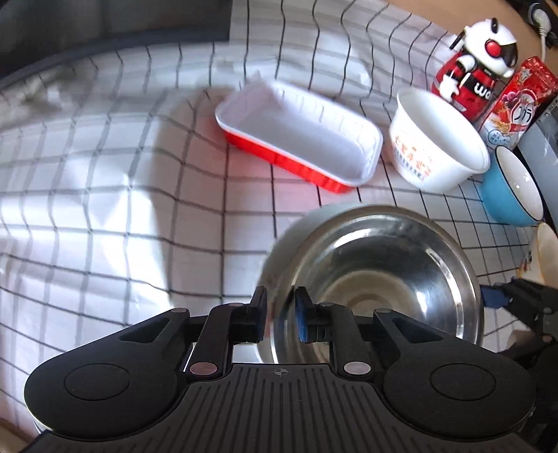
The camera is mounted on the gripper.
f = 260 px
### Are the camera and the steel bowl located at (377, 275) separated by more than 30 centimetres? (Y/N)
N

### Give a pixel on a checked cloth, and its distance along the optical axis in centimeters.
(105, 209), 18.7 centimetres

